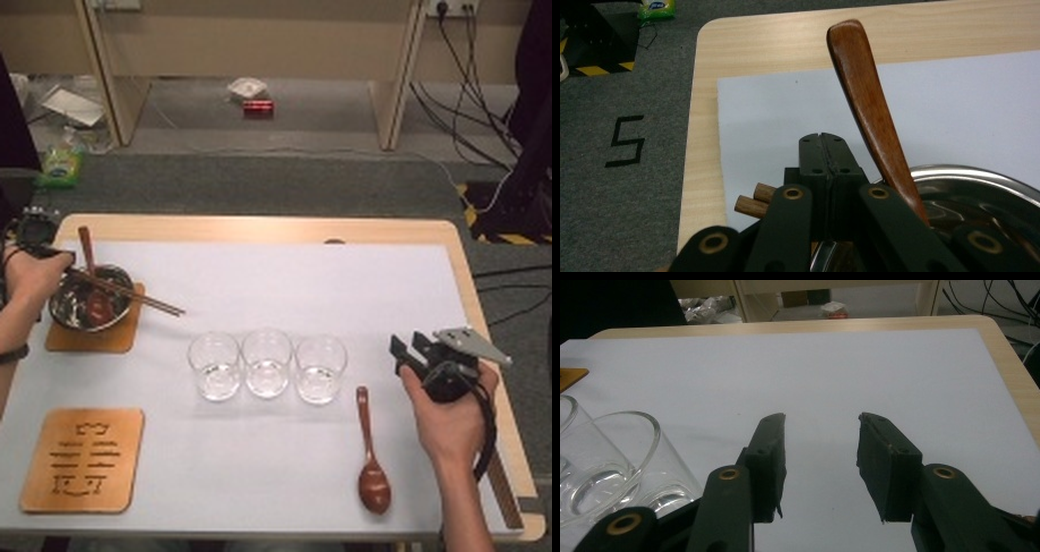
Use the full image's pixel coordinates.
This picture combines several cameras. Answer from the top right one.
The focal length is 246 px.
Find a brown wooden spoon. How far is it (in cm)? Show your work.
Pixel: (868, 107)
Edge pixels: (860, 131), (892, 120)
Size in the image = √((892 - 860)² + (131 - 120)²) = 34 px
Actual size ≈ 1.4 cm
Distance = focal length · actual size / size in the image = 246 · 1.4 / 34 = 10.1 cm
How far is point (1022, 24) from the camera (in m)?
0.25
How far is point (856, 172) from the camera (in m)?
0.08
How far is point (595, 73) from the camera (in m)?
1.01
